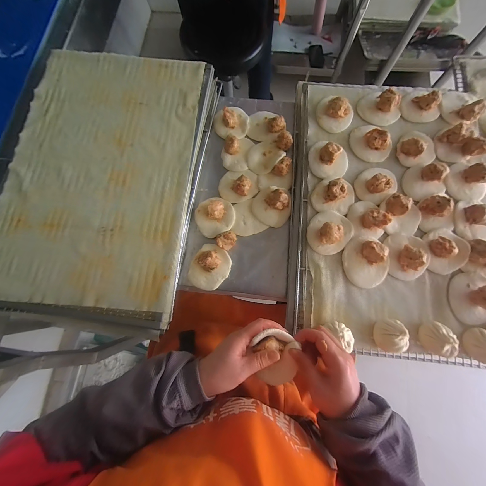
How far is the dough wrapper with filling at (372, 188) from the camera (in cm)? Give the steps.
Endpoints: (353, 185), (397, 185)
Real size ≈ 9.3 cm
Apparent size = 397 − 353 = 44 px
Focal length ≈ 210 px
Depth = focal length × real size ÷ apparent size = 210 × 9.3 ÷ 44 = 44.4 cm
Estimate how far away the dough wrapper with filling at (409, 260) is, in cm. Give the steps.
Endpoints: (405, 235), (405, 281)
Real size ≈ 8.9 cm
Apparent size = 281 − 235 = 46 px
Depth = focal length × real size ÷ apparent size = 210 × 8.9 ÷ 46 = 40.6 cm
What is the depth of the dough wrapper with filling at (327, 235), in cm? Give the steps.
Endpoints: (306, 232), (354, 232)
Real size ≈ 9.5 cm
Apparent size = 354 − 306 = 48 px
Depth = focal length × real size ÷ apparent size = 210 × 9.5 ÷ 48 = 41.6 cm
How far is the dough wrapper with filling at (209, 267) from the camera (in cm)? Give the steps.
Endpoints: (222, 248), (197, 288)
Real size ≈ 9.9 cm
Apparent size = √((222 − 197)² + (288 − 248)²) = 47 px
Depth = focal length × real size ÷ apparent size = 210 × 9.9 ÷ 47 = 44.2 cm
